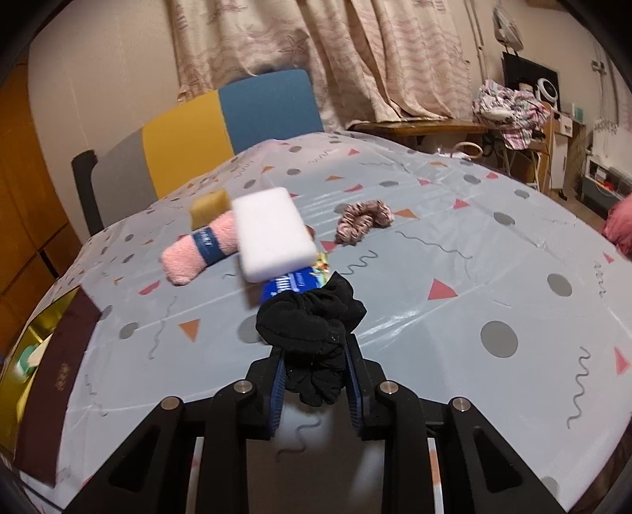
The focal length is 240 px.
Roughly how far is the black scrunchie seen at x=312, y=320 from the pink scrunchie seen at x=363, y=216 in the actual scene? 7 in
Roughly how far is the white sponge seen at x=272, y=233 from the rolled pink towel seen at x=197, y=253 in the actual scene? 5 in
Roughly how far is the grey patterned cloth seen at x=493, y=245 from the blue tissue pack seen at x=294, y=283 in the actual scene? 8 in
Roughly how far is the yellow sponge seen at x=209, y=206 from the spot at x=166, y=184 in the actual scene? 28 in
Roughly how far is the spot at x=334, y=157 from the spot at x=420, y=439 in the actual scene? 20 in
